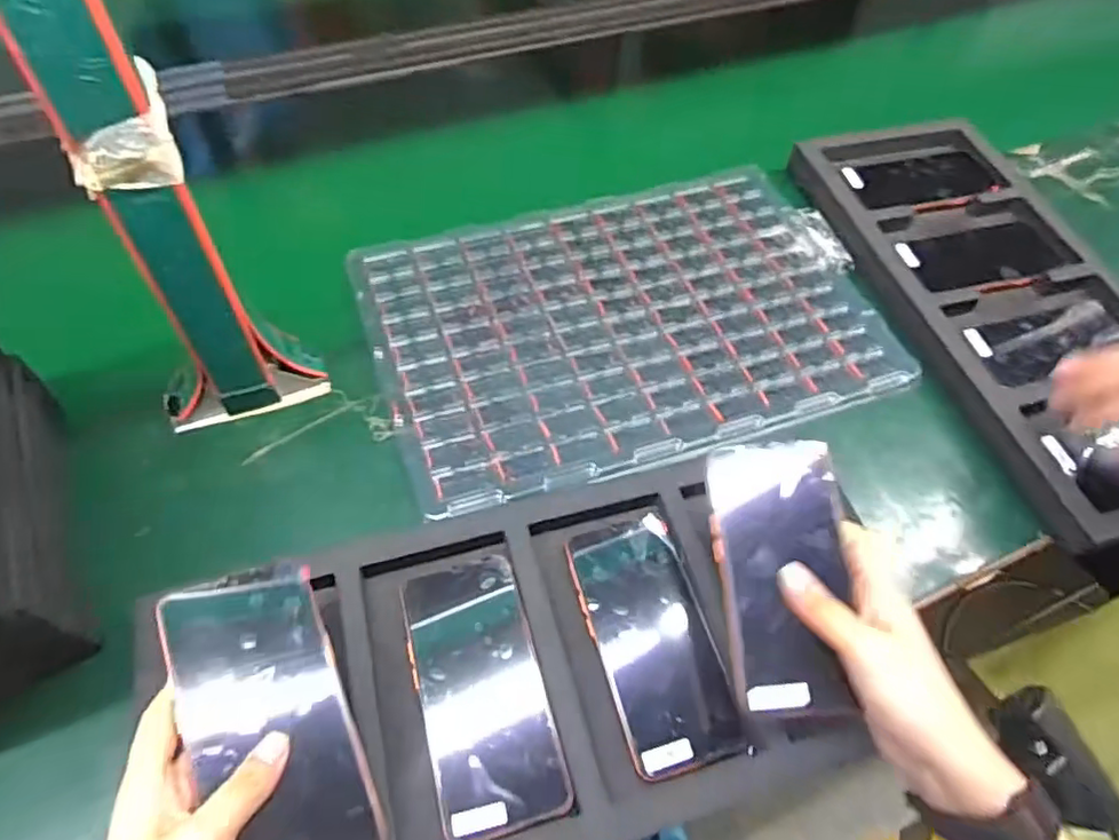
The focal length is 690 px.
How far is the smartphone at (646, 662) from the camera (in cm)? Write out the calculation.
Edge pixels: (615, 522), (699, 768)
Actual size across the view ≈ 17.2 cm
Apparent size = sqrt((699 - 615)^2 + (768 - 522)^2) = 260 px
Depth = focal length * actual size / apparent size = 690 * 17.2 / 260 = 45.6 cm
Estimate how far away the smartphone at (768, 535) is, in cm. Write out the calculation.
Edge pixels: (766, 444), (806, 717)
Actual size across the view ≈ 16.7 cm
Apparent size = sqrt((806 - 766)^2 + (717 - 444)^2) = 276 px
Depth = focal length * actual size / apparent size = 690 * 16.7 / 276 = 41.8 cm
